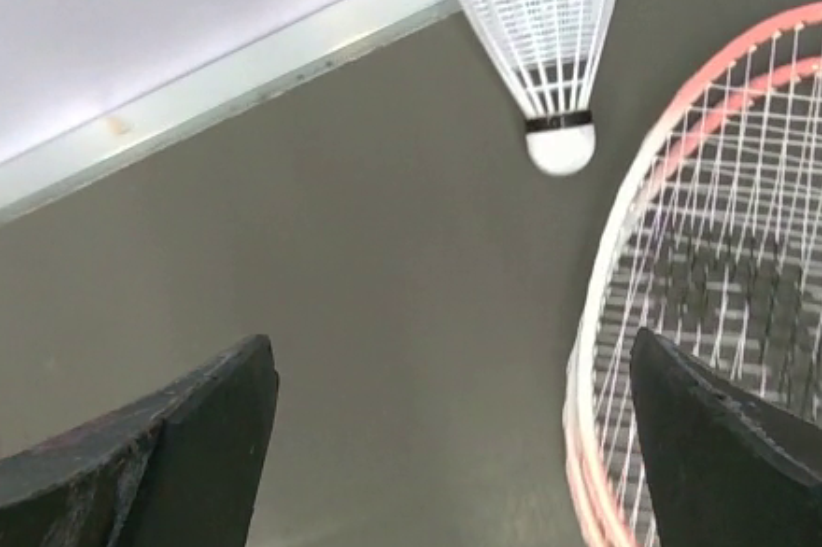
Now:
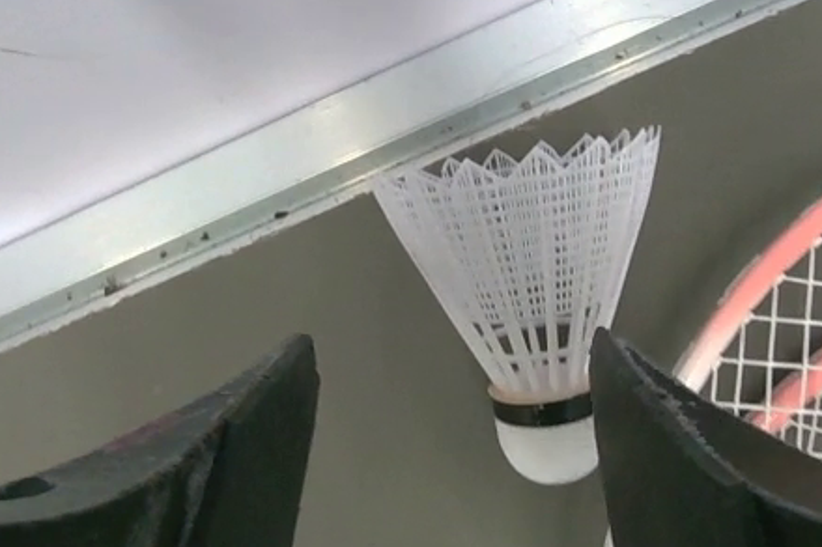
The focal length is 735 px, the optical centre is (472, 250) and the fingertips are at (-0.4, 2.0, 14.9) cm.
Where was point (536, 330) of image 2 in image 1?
[551, 68]
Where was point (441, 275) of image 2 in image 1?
[496, 39]
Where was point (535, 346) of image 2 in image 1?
[550, 79]
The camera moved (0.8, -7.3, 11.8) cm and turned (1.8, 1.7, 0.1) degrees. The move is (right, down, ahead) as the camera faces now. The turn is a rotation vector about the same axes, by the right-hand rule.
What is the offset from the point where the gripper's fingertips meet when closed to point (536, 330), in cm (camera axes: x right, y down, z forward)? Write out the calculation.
Match in image 1: (551, 68)
Lens distortion: small
Corrected for the turn = (551, 68) rotated by (-1.8, -1.7, -0.1) degrees = (528, 93)
Disparity in y = 93 - 330 = -237 px
Pixels from centre = 93 - 250 = -157 px
Depth = (focal length * move down - pixels from centre * move ahead) / disparity = (735 * (-7.3) - (-157) * 11.8) / (-237) = (-5365.5 - (-1852.6)) / (-237) = -3512.9 / (-237) = 14.8 cm
Right of the camera = (x - centre x) * depth / focal length = (536 - 472) * 14.8 / 735 = 1.3 cm
Down from the camera = (y - centre y) * depth / focal length = (330 - 250) * 14.8 / 735 = 1.6 cm
From the fingertips = (right, down, depth) - fingertips = (1.3, 1.6, 14.8) - (-0.4, 2.0, 14.9) = (1.7, -0.4, -0.1) cm
Would closing now pinch that exact spot? yes
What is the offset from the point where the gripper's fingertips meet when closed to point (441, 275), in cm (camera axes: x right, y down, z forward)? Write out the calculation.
Match in image 1: (496, 39)
Lens distortion: small
Corrected for the turn = (496, 39) rotated by (-1.8, -1.7, -0.1) degrees = (474, 64)
Disparity in y = 64 - 275 = -211 px
Pixels from centre = 64 - 250 = -186 px
Depth = (focal length * move down - pixels from centre * move ahead) / disparity = (735 * (-7.3) - (-186) * 11.8) / (-211) = (-5365.5 - (-2194.8)) / (-211) = -3170.7 / (-211) = 15.0 cm
Right of the camera = (x - centre x) * depth / focal length = (441 - 472) * 15.0 / 735 = -0.6 cm
Down from the camera = (y - centre y) * depth / focal length = (275 - 250) * 15.0 / 735 = 0.5 cm
From the fingertips = (right, down, depth) - fingertips = (-0.6, 0.5, 15.0) - (-0.4, 2.0, 14.9) = (-0.2, -1.5, 0.1) cm
Would closing now pinch that exact spot? maybe
